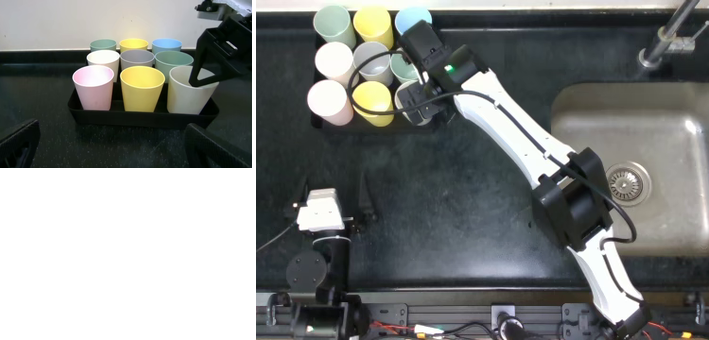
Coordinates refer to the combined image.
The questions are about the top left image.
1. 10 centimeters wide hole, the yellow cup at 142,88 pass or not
yes
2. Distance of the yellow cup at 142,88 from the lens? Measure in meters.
0.227 meters
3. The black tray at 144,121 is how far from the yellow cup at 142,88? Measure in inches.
2.7 inches
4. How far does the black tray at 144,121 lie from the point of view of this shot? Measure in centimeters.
26.3 centimeters
